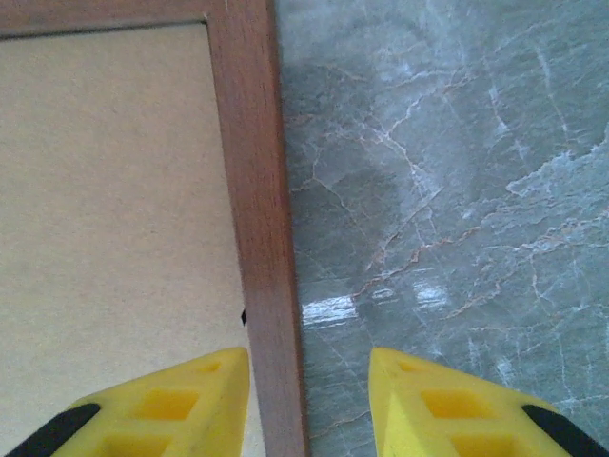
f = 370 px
- distance camera to point (362, 168) (inches): 4.5
- distance from camera to point (311, 162) (inches): 4.5
- point (231, 249) camera range (inches): 4.7
- point (37, 310) depth (from camera) (inches): 4.9
- range point (231, 249) to point (482, 347) (inches): 3.8
